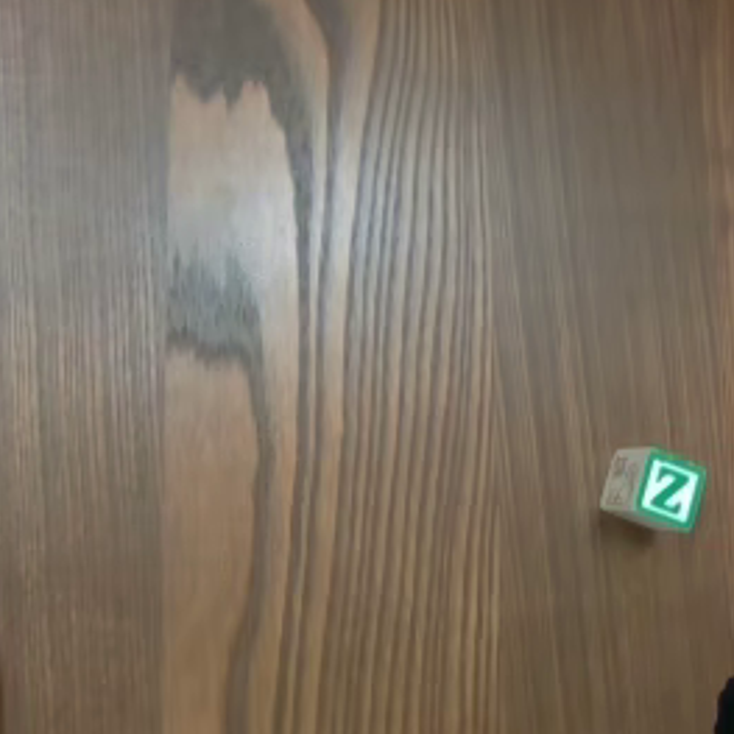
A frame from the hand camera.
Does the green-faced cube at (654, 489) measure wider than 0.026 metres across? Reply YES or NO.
YES
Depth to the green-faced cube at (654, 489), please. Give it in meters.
Relative to the camera, the green-faced cube at (654, 489) sits at a depth of 0.398 metres.
